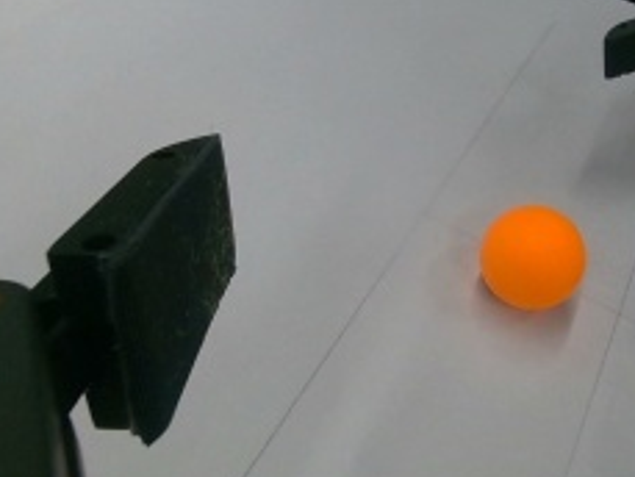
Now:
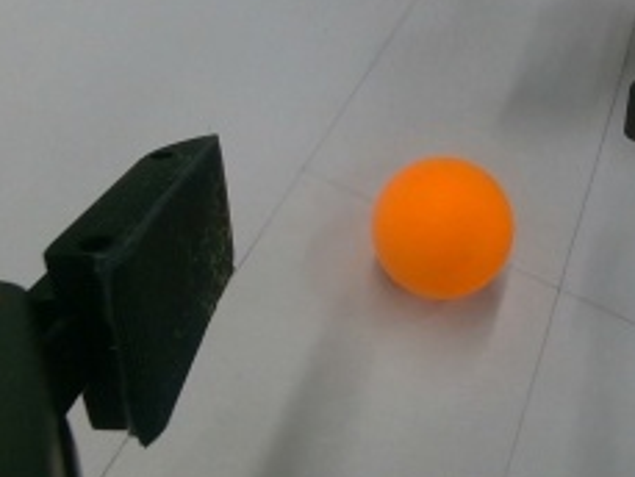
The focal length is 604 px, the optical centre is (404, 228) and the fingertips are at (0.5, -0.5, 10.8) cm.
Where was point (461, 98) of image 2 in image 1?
[545, 166]
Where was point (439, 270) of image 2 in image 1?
[528, 287]
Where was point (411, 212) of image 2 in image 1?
[509, 243]
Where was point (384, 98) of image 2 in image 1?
[484, 164]
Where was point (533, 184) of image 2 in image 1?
[600, 235]
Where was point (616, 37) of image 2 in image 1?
out of view
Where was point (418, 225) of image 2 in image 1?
[517, 251]
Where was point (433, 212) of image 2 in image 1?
[529, 242]
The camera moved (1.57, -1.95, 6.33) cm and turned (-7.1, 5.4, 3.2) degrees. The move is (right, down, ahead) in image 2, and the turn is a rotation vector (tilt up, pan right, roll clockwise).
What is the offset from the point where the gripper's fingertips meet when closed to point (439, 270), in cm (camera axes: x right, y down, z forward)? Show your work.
Same point in image 1: (528, 287)
Lens distortion: small
Without the rotation = (528, 287) rotated by (7.1, -5.4, -3.2) degrees = (470, 206)
Disparity in y = 206 - 270 = -64 px
Pixels from centre = 206 - 228 = -22 px
Depth = (focal length * move down - pixels from centre * move ahead) / disparity = (604 * (-1.95) - (-22) * 6.33) / (-64) = (-1177.8 - (-139.26)) / (-64) = -1038.54 / (-64) = 16.2 cm
Right of the camera = (x - centre x) * depth / focal length = (439 - 404) * 16.2 / 604 = 0.9 cm
Down from the camera = (y - centre y) * depth / focal length = (270 - 228) * 16.2 / 604 = 1.1 cm
Offset = (right, down, depth) - fingertips = (0.9, 1.1, 16.2) - (0.5, -0.5, 10.8) = (0.4, 1.6, 5.4) cm
Between the fingers? no
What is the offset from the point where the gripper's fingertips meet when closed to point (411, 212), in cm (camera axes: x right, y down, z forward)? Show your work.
Same point in image 1: (509, 243)
Lens distortion: small
Without the rotation = (509, 243) rotated by (7.1, -5.4, -3.2) degrees = (450, 164)
Disparity in y = 164 - 212 = -48 px
Pixels from centre = 164 - 228 = -64 px
Depth = (focal length * move down - pixels from centre * move ahead) / disparity = (604 * (-1.95) - (-64) * 6.33) / (-48) = (-1177.8 - (-405.12)) / (-48) = -772.68 / (-48) = 16.1 cm
Right of the camera = (x - centre x) * depth / focal length = (411 - 404) * 16.1 / 604 = 0.2 cm
Down from the camera = (y - centre y) * depth / focal length = (212 - 228) * 16.1 / 604 = -0.4 cm
Offset = (right, down, depth) - fingertips = (0.2, -0.4, 16.1) - (0.5, -0.5, 10.8) = (-0.3, 0.1, 5.3) cm
Between the fingers? no
